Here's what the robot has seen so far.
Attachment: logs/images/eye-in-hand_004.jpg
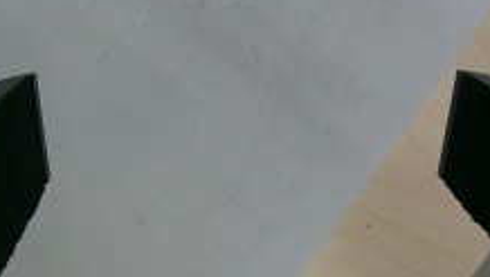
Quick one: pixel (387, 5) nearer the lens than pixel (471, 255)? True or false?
True.
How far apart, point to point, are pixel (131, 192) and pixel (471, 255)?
23.1 cm.
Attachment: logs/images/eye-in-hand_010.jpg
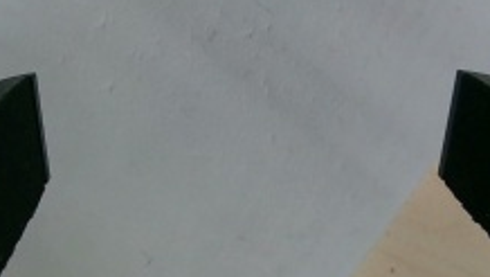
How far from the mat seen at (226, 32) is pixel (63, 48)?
8.6 cm.
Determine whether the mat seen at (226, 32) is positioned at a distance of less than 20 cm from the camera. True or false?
False.
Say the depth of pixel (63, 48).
24.8 cm.
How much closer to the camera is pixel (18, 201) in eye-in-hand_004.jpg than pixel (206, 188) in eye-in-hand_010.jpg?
18.5 cm.
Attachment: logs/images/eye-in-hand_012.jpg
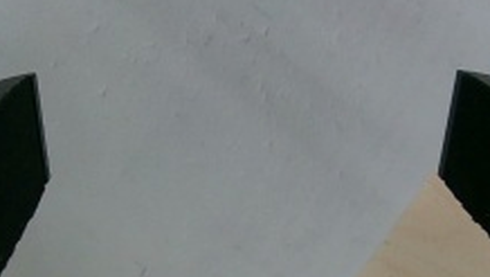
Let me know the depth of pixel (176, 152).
25.9 cm.
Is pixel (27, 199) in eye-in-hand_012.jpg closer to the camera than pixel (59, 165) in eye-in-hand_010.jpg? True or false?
True.
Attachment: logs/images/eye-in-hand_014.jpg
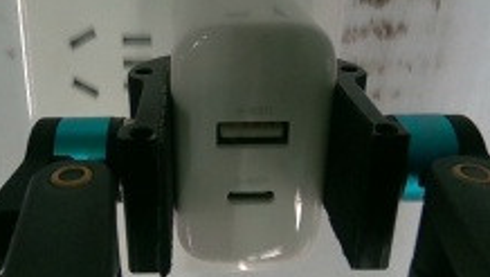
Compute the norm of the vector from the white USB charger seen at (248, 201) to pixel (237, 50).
3.1 cm.
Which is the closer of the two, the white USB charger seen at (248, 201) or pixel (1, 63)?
The white USB charger seen at (248, 201).
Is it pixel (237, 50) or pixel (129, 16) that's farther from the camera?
Pixel (129, 16).
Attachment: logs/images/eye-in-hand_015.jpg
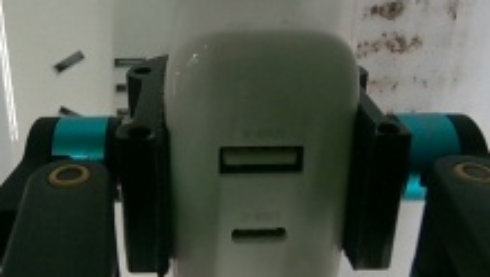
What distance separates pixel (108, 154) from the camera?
8.5 cm.
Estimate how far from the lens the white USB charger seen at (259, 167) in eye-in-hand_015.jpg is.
8.5 cm.
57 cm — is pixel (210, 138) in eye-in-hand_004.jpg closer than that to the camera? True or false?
True.
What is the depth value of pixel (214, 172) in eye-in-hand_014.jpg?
9.8 cm.
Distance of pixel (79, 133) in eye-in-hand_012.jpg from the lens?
24.9 cm.
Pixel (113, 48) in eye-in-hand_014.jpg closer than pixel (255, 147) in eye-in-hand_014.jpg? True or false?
False.
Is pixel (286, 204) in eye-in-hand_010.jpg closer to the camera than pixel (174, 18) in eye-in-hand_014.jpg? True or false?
False.
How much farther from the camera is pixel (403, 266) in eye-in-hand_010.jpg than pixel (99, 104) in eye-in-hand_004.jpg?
4.8 cm.
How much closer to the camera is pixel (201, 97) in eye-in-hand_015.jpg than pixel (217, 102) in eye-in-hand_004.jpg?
20.0 cm.
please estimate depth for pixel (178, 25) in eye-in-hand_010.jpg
25.3 cm.
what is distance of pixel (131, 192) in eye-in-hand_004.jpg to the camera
28.0 cm.
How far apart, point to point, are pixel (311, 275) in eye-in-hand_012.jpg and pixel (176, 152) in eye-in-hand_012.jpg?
10.3 cm.
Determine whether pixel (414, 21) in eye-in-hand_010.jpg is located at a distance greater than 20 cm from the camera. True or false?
True.
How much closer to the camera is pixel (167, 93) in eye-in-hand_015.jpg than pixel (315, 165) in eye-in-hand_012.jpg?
19.1 cm.
